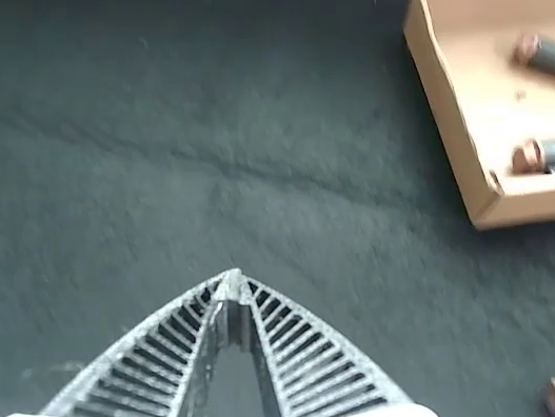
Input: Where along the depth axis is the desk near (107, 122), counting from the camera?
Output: Looks like 26.3 cm.
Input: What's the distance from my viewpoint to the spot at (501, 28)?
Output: Roughly 30.9 cm.
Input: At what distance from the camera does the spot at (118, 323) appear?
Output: Somewhere near 21.8 cm.
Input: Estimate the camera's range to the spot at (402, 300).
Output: It's about 22.8 cm away.
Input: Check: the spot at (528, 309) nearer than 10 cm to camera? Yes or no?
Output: No.
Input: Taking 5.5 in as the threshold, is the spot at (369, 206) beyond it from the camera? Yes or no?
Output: Yes.
